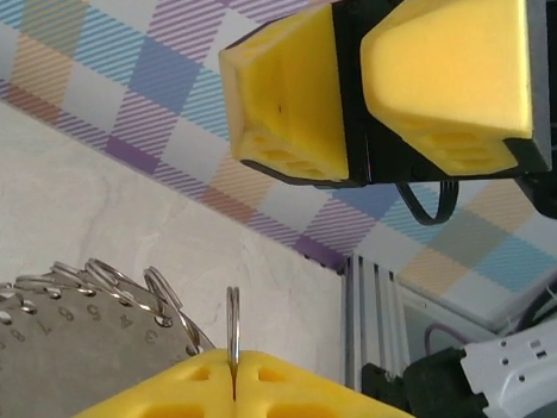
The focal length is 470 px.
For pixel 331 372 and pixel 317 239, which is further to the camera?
pixel 317 239

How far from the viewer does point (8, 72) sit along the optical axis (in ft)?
2.229

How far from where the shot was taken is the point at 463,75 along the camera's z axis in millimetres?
98

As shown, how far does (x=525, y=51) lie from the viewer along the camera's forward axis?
3.95 inches

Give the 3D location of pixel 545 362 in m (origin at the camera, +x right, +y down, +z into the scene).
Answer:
(0.228, 0.131, 0.425)

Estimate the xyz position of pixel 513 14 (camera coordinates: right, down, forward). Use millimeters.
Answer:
(47, -39, 98)

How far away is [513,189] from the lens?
69.9cm

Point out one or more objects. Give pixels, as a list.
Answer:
- keyring [36,360]

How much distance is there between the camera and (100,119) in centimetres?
71.0

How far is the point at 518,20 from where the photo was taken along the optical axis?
0.323 ft

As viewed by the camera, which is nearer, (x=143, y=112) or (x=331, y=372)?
(x=331, y=372)

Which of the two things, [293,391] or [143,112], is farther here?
[143,112]

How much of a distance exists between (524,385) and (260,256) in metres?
0.351

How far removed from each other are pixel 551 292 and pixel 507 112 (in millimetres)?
792

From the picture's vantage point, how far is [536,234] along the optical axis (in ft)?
2.422

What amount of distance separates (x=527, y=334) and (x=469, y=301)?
0.394m

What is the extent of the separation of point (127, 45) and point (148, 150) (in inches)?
6.53

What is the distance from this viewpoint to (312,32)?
0.465ft
